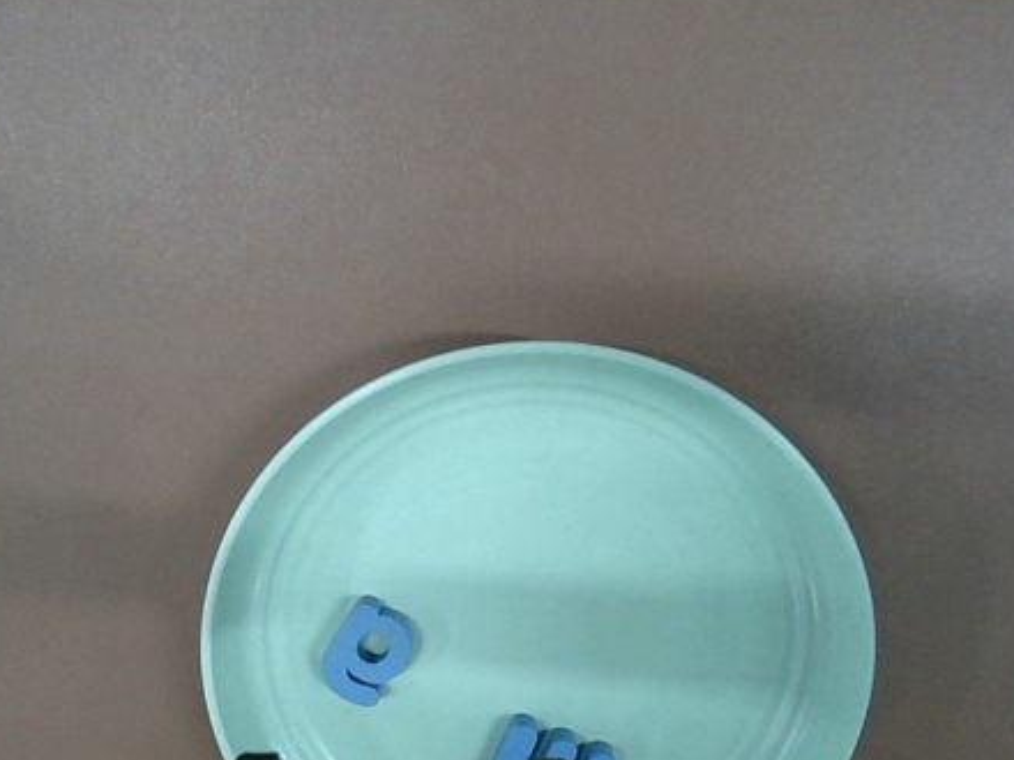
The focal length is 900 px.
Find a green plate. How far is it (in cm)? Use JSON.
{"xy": [616, 558], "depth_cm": 28.0}
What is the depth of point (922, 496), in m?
0.277
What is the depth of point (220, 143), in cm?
25.2
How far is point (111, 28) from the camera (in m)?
0.245
